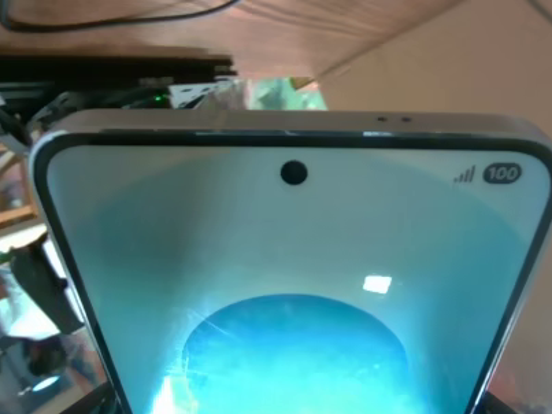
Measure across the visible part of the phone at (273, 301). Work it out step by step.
Real size ≈ 7.1 cm
Opposite edges: (81, 301), (522, 301)
Size in pixels = 522 - 81 = 441 px
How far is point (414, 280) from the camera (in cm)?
6.8
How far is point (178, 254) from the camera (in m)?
0.067
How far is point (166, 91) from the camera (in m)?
0.410
